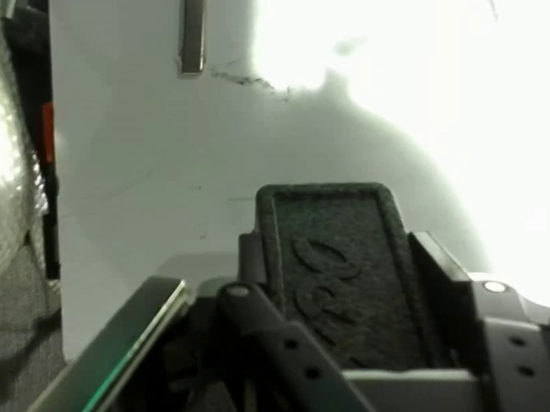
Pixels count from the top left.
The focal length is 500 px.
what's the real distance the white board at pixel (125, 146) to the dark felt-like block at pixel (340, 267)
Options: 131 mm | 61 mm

131 mm

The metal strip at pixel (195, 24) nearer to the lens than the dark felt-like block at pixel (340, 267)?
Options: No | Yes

No

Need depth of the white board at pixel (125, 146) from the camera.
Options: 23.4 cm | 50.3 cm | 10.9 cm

23.4 cm

